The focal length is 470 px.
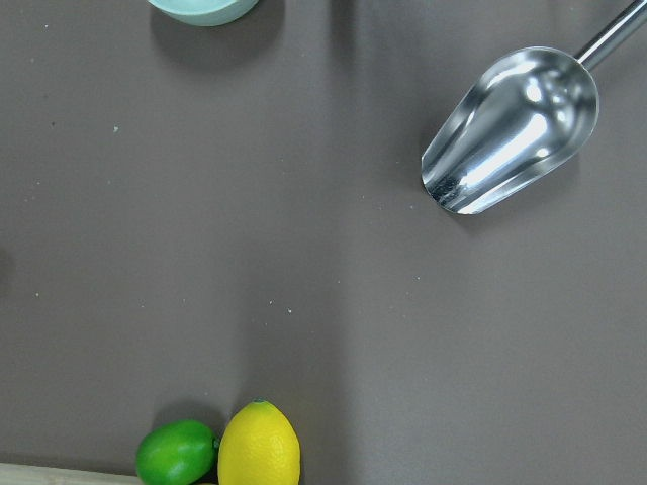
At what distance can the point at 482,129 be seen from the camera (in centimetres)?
38.9

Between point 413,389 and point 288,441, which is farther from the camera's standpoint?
point 413,389

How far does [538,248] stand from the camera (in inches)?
15.87

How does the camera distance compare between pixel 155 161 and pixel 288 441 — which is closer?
pixel 288 441

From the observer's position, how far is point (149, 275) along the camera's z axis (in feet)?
1.457

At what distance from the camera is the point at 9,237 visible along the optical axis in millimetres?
465

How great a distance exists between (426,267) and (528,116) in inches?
5.93

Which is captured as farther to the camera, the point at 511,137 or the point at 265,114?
the point at 265,114

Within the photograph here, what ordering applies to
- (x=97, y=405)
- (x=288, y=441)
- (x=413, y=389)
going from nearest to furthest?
(x=288, y=441) < (x=413, y=389) < (x=97, y=405)

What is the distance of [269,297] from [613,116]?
0.341m

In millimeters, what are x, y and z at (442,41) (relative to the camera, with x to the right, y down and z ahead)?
(107, -182, 428)

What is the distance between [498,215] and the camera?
409 mm

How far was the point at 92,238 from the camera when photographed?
0.454 metres

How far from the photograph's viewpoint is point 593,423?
0.387m

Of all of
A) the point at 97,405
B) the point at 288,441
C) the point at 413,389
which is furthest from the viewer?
the point at 97,405

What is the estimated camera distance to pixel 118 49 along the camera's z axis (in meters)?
0.467

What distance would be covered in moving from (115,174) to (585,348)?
0.455 meters

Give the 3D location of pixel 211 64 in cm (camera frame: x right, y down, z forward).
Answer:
(-11.0, -17.2, 45.3)

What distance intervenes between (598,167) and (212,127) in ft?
1.146

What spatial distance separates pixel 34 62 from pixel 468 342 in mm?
506

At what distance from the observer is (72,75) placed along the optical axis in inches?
18.53

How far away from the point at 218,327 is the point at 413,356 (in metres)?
0.178

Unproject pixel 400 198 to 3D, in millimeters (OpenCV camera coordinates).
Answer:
(68, -38, 421)
